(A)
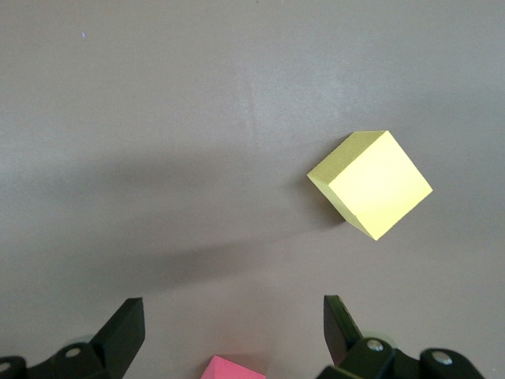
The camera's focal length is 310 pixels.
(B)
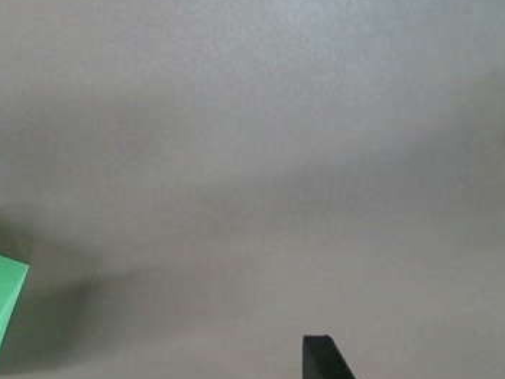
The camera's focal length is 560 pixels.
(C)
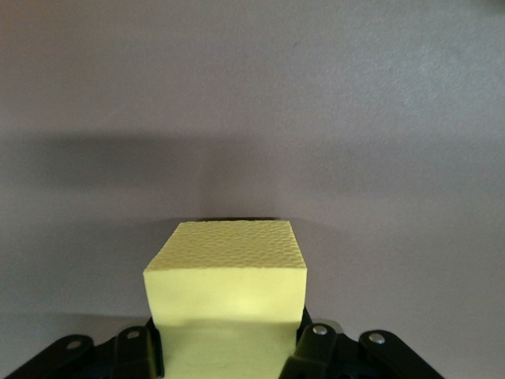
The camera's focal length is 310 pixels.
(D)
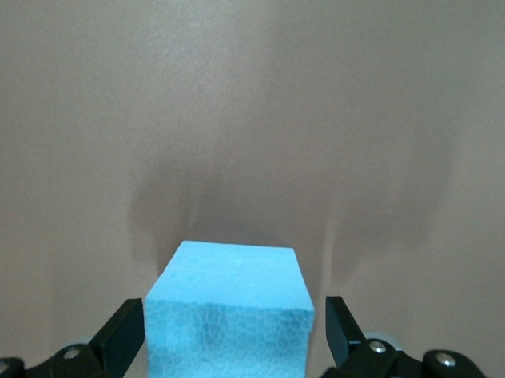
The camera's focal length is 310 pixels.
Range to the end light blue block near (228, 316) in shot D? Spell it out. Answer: eleven centimetres
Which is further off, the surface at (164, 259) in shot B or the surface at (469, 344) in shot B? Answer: the surface at (469, 344) in shot B
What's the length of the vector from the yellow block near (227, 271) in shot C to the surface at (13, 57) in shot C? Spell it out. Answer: seventeen centimetres
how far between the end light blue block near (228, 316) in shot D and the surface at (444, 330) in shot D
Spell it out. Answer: fourteen centimetres
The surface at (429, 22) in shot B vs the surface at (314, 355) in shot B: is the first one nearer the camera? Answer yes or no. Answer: no
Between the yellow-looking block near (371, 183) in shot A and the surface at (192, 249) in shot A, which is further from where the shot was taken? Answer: the surface at (192, 249) in shot A
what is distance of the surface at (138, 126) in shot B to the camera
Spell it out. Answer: twenty-five centimetres
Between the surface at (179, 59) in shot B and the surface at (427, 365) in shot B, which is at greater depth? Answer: the surface at (427, 365) in shot B
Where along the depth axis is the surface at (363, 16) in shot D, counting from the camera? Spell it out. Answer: fifteen centimetres
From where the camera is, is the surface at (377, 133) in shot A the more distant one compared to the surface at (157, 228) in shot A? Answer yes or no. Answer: no
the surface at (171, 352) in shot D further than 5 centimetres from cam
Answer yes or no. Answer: yes
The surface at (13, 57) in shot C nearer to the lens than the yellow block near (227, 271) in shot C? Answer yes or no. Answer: no
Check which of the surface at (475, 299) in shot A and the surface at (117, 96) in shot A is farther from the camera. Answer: the surface at (475, 299) in shot A
